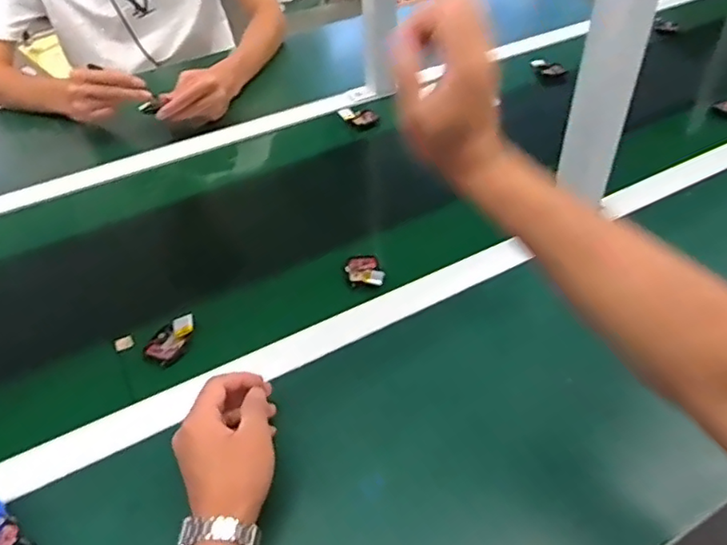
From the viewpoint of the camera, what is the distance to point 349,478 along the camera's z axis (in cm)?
49.6

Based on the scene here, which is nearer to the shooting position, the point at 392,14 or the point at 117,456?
the point at 117,456

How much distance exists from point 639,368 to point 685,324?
4.3 centimetres

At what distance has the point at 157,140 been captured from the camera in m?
0.99

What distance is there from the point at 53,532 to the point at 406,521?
0.909ft

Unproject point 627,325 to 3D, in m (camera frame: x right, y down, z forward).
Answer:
(0.178, 0.036, 0.403)

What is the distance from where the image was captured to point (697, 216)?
852mm

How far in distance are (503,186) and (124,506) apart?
1.283 ft

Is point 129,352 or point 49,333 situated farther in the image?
point 49,333

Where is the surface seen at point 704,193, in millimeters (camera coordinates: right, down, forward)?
(471, -109, 828)

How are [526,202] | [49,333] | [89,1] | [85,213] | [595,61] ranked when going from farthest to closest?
1. [89,1]
2. [85,213]
3. [49,333]
4. [595,61]
5. [526,202]

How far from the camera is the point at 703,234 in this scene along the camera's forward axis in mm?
860

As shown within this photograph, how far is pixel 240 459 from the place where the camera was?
0.44 m

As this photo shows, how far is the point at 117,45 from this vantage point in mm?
1064

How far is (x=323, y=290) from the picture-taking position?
0.65 meters

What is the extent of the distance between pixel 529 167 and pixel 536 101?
64.7 cm

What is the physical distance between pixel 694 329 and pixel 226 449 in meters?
0.33

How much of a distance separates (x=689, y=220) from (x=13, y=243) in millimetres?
911

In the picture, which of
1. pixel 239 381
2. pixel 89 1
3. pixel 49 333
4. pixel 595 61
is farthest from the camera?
pixel 89 1

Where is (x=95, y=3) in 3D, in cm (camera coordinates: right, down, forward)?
(-45.0, -45.2, 100.5)

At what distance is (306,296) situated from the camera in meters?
0.65

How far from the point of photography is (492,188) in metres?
0.43

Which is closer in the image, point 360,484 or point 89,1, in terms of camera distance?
point 360,484
